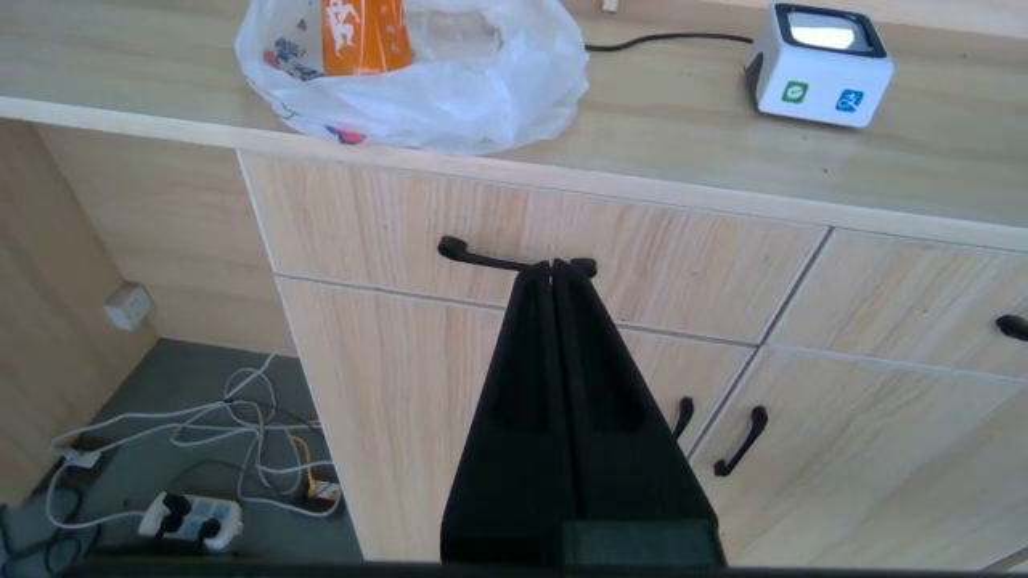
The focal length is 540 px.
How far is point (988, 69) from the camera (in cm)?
62.4
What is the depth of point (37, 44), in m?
0.470
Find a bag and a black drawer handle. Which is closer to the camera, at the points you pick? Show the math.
Bag: pixel (484, 97), depth: about 31.8 cm
Black drawer handle: pixel (758, 416), depth: about 54.9 cm
Comparison: 31.8 < 54.9
Closer to the camera: bag
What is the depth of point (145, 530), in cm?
106.7
